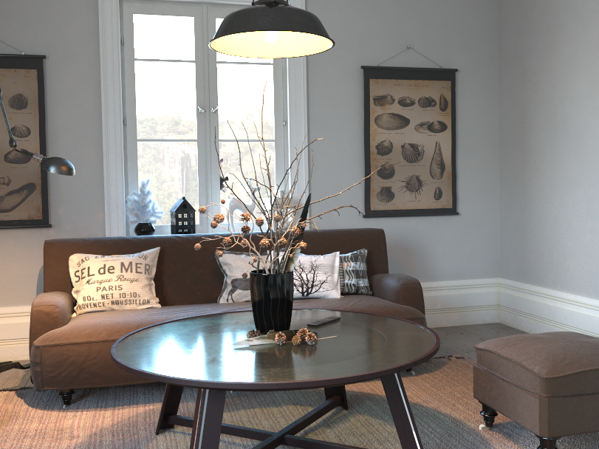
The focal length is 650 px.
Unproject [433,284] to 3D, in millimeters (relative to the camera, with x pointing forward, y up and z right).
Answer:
(5111, -470, 1046)

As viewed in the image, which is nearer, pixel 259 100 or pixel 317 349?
pixel 317 349

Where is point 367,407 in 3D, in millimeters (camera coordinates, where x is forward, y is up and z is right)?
(3227, -899, 335)

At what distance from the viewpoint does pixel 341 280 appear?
4.04 m

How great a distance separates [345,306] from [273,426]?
35.2 inches

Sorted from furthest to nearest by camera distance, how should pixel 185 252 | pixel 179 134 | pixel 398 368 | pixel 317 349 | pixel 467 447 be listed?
pixel 179 134, pixel 185 252, pixel 467 447, pixel 317 349, pixel 398 368

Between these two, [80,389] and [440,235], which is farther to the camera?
[440,235]

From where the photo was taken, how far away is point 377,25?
4922mm

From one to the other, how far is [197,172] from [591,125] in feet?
8.73

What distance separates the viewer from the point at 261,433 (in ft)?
8.91

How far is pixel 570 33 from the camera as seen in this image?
4.32 m

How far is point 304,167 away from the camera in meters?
4.79

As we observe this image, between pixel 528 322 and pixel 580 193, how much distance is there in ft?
3.60

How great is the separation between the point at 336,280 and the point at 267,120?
1462mm

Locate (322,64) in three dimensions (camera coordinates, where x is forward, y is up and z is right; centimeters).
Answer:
(483, 118, 17)

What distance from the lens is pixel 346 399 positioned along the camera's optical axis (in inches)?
125

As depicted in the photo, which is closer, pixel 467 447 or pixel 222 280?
pixel 467 447

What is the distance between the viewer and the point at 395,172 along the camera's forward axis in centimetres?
497

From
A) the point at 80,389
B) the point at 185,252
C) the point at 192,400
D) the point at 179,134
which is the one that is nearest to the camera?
the point at 192,400

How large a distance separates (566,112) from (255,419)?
115 inches

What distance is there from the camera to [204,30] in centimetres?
464

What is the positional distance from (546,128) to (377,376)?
10.3 feet

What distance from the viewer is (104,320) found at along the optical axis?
11.1 ft
